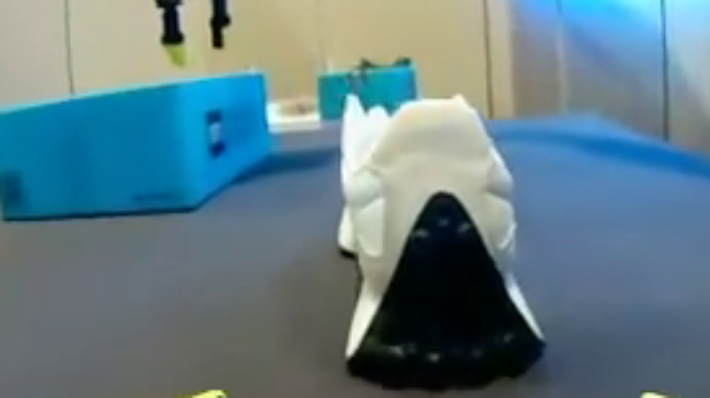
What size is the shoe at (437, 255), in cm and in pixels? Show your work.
True span ≈ 12.5 cm
Opposite edges: (425, 99), (447, 385)
Apparent span = √((447 - 425)² + (385 - 99)²) = 287 px
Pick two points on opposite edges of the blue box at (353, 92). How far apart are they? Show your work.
True span ≈ 35.3 cm
Opposite edges: (317, 98), (415, 84)
Apparent span = √((415 - 317)² + (98 - 84)²) = 99 px
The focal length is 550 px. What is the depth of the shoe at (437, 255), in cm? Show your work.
Depth = focal length × true span / apparent span = 550 × 12.5 / 287 = 24.0 cm
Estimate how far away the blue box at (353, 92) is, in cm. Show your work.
Depth = focal length × true span / apparent span = 550 × 35.3 / 99 = 196.1 cm
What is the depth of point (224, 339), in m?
0.283
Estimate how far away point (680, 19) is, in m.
2.172
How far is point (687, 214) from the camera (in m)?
0.457
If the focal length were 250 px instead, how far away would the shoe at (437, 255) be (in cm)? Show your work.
Depth = focal length × true span / apparent span = 250 × 12.5 / 287 = 10.9 cm
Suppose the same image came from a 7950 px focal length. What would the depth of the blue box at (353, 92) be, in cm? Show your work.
Depth = focal length × true span / apparent span = 7950 × 35.3 / 99 = 2834.7 cm
